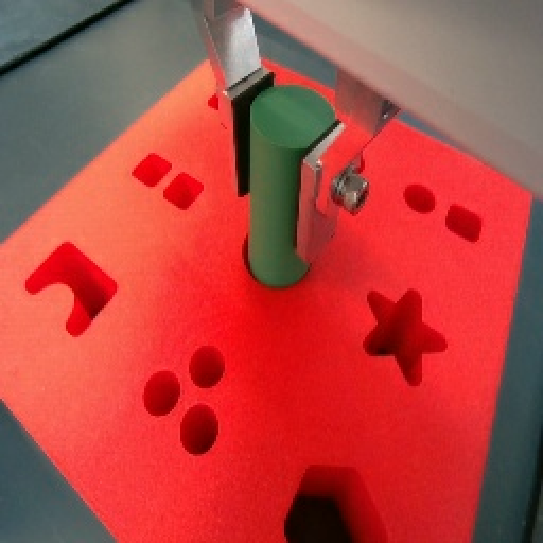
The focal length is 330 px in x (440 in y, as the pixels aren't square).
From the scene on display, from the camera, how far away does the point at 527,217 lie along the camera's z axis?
181mm

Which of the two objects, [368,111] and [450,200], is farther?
[450,200]

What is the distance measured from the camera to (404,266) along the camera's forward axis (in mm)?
165

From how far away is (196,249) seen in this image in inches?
6.57

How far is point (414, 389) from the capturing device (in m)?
0.14

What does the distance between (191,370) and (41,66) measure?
1.107ft

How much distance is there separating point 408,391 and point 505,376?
0.339ft

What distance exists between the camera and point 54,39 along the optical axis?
35.3cm

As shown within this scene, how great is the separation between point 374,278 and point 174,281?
9.6cm

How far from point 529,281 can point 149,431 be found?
0.822ft

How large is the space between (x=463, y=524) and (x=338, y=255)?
9.5 cm

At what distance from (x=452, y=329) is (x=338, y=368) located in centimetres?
5.6

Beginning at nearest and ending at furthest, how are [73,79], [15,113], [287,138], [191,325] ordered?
[287,138]
[191,325]
[15,113]
[73,79]

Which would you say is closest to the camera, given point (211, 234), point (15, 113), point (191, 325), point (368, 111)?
point (368, 111)

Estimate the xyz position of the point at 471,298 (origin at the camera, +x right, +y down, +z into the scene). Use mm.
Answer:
(98, 9, 156)

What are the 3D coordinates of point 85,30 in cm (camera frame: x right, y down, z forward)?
(-20.3, -20.5, 37.1)

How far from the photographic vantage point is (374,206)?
0.18 metres

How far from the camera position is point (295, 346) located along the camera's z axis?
0.471 ft

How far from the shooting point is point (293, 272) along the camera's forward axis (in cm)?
15.2

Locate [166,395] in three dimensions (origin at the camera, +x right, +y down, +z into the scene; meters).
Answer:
(-0.043, 0.040, 0.142)

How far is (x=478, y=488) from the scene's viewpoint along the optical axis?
4.71 inches

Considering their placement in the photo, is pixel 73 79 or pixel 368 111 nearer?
pixel 368 111
